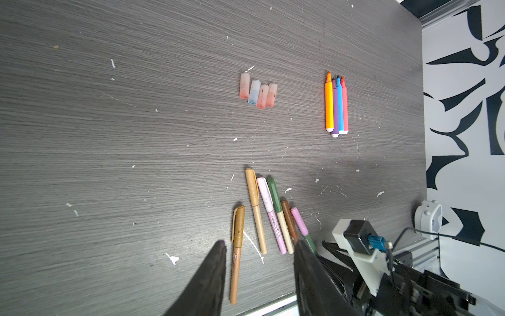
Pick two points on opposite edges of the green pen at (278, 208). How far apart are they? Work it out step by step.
Actual size ≈ 13.8 cm
Edges: (269, 176), (291, 253)
Apparent size = √((291 - 269)² + (253 - 176)²) = 80 px
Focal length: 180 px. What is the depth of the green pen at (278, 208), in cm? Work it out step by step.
Depth = focal length × actual size / apparent size = 180 × 13.8 / 80 = 31.1 cm
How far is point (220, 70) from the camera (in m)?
0.281
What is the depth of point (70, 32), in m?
0.200
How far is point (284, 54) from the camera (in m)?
0.341
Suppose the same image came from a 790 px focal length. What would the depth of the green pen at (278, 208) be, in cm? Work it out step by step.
Depth = focal length × actual size / apparent size = 790 × 13.8 / 80 = 136.3 cm
